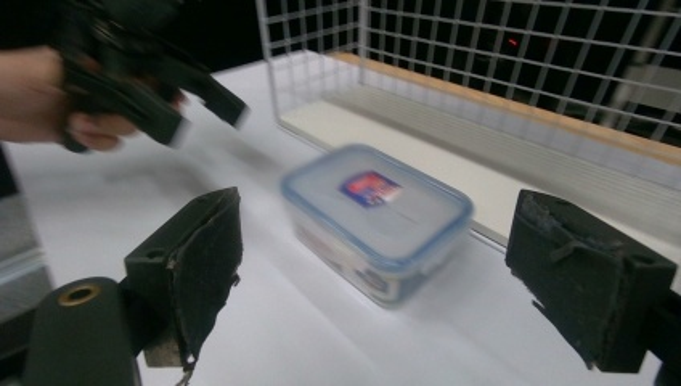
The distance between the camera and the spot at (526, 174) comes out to 32.3cm.
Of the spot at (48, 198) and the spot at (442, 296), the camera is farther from the spot at (48, 198).
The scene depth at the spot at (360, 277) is 22.6cm.
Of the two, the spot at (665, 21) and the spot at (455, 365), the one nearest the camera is the spot at (455, 365).
